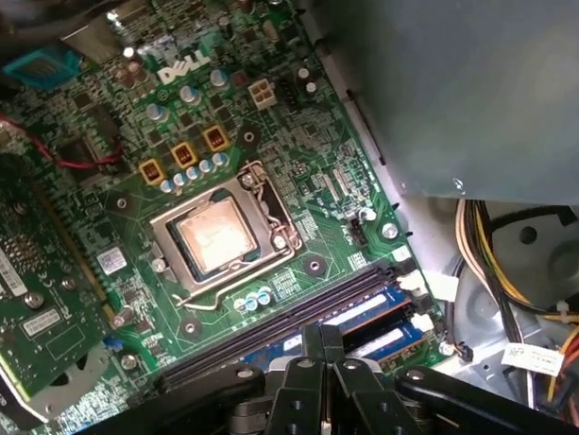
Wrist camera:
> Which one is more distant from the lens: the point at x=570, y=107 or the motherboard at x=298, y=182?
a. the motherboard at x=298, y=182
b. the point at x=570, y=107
a
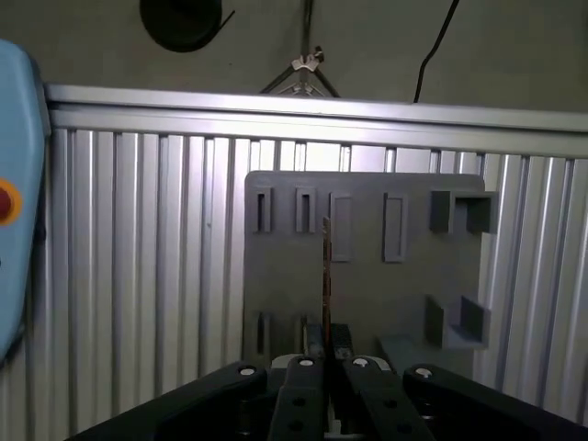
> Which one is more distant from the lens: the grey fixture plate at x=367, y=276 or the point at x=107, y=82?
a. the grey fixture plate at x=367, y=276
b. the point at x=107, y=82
b
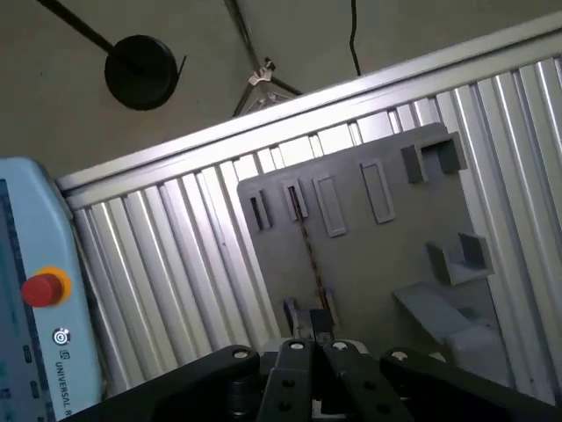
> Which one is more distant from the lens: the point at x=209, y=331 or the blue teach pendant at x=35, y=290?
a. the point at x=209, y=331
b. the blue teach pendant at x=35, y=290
a
